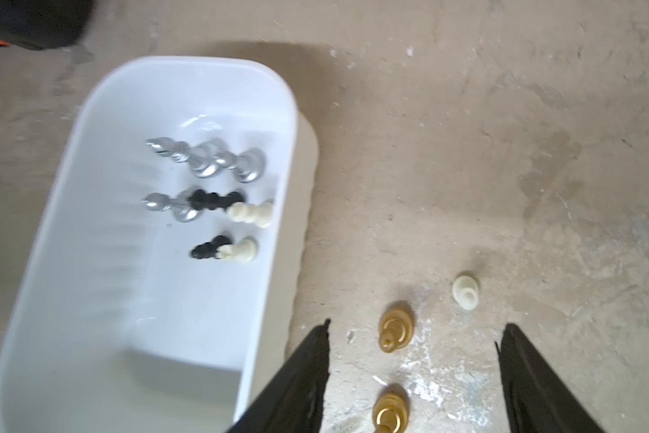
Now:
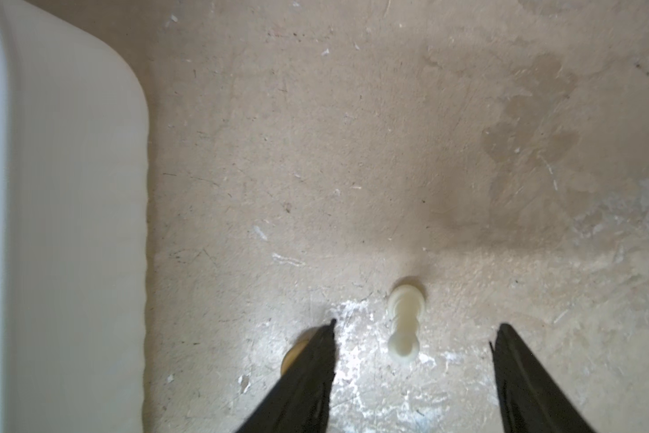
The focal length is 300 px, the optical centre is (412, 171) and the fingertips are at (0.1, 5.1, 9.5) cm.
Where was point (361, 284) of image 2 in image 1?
[435, 273]
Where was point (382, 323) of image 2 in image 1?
[447, 302]
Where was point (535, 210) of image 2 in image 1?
[556, 231]
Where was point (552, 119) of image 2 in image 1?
[565, 172]
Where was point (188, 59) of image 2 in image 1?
[341, 126]
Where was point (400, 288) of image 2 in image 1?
[461, 278]
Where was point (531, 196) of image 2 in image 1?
[552, 222]
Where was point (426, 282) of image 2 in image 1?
[479, 275]
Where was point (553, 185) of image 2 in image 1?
[568, 215]
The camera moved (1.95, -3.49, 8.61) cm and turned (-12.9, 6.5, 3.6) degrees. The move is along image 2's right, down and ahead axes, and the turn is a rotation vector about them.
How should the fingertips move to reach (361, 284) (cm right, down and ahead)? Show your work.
In image 1: (435, 273)
Lens distortion: small
Corrected for the turn = (435, 273) rotated by (12.9, -6.5, -3.6) degrees = (404, 201)
Parallax in y = 201 - 284 = -83 px
Pixels from centre = 201 - 171 = 30 px
Depth = (focal length * move down - pixels from centre * move ahead) / parallax = (300 * (-3.49) - 30 * 8.61) / (-83) = (-1047 - 258.3) / (-83) = -1305.3 / (-83) = 15.7 cm
Right of the camera: about -2.7 cm
Down from the camera: about 5.6 cm
From the fingertips = (right, down, depth) - fingertips = (-2.7, 5.6, 15.7) - (0.1, 5.1, 9.5) = (-2.8, 0.5, 6.2) cm
Between the fingers? no
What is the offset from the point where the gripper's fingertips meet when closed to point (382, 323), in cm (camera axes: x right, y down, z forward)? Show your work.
In image 1: (447, 302)
Lens distortion: small
Corrected for the turn = (447, 302) rotated by (12.9, -6.5, -3.6) degrees = (417, 226)
Parallax in y = 226 - 323 = -97 px
Pixels from centre = 226 - 171 = 55 px
Depth = (focal length * move down - pixels from centre * move ahead) / parallax = (300 * (-3.49) - 55 * 8.61) / (-97) = (-1047 - 473.55) / (-97) = -1520.55 / (-97) = 15.7 cm
Right of the camera: about -1.6 cm
Down from the camera: about 7.5 cm
From the fingertips = (right, down, depth) - fingertips = (-1.6, 7.5, 15.7) - (0.1, 5.1, 9.5) = (-1.7, 2.4, 6.2) cm
Between the fingers? no
